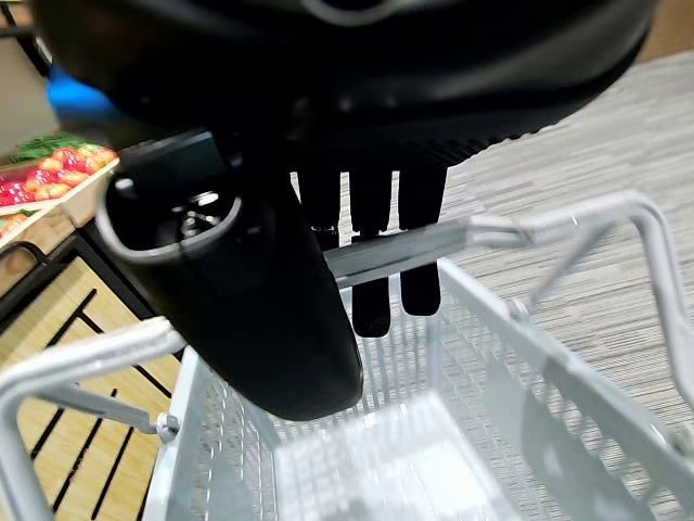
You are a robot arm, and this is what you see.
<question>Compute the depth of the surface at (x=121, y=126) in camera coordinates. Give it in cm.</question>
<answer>Its depth is about 5.6 centimeters.</answer>
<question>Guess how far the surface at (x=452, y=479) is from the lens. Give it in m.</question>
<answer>0.344 meters from the camera.</answer>
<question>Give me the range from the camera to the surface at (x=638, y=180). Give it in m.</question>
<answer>About 1.261 meters.</answer>
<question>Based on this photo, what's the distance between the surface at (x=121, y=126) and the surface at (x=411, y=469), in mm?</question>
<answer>About 411 millimeters apart.</answer>
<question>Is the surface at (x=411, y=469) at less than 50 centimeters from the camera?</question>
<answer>yes</answer>
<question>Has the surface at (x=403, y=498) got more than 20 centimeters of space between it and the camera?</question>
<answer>yes</answer>
